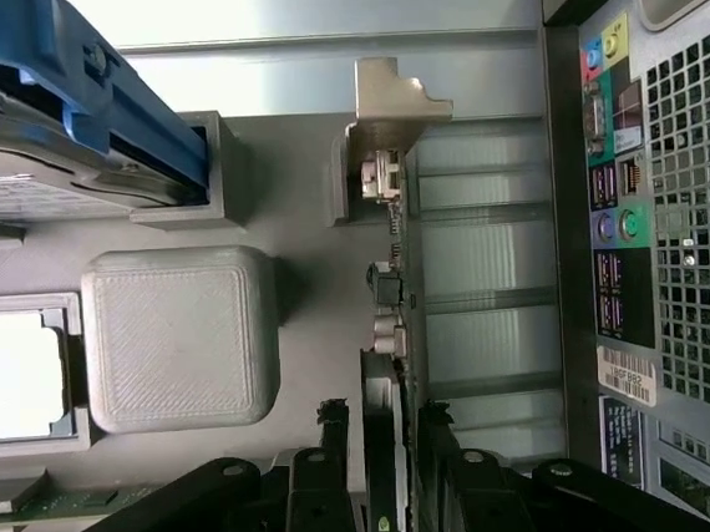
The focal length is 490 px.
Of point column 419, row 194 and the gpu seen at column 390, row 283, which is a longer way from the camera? point column 419, row 194
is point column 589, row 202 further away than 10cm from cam yes
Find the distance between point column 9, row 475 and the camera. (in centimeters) 20.6cm
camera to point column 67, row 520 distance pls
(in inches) 7.3in
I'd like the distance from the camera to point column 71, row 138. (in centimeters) 9.0cm
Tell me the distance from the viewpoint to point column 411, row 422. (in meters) 0.137m
